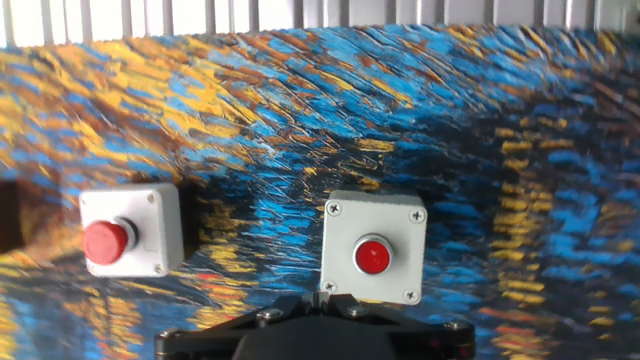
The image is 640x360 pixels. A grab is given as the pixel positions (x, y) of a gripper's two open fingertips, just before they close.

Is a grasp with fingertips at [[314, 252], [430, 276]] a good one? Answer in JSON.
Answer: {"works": true}

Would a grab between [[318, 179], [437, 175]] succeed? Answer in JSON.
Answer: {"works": false, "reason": "slips"}

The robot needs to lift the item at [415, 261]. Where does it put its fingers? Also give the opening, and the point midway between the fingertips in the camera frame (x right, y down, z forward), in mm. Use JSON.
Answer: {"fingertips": [[314, 240], [433, 249]], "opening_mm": 90, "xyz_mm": [38, 53, 345]}

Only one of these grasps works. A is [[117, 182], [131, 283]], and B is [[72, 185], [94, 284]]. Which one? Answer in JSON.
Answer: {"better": "A", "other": "slips"}

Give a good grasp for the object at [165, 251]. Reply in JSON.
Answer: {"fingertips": [[112, 184], [126, 282]]}

